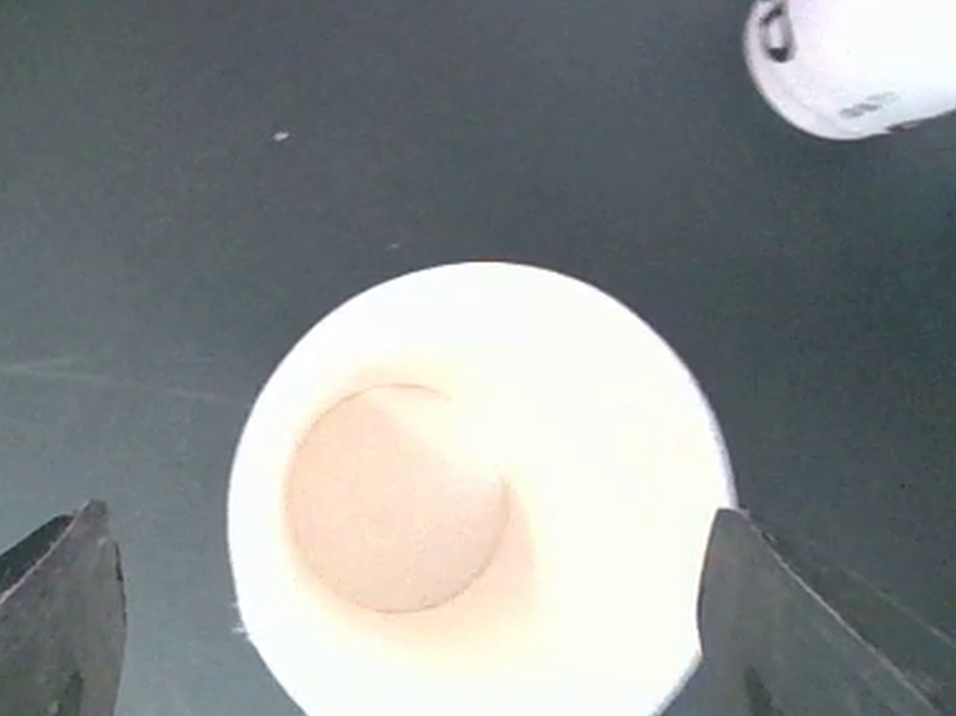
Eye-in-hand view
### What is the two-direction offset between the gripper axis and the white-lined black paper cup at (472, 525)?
It's 0.7in to the right and 4.8in down.

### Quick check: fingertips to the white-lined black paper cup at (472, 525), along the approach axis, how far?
Estimated 5.4in.

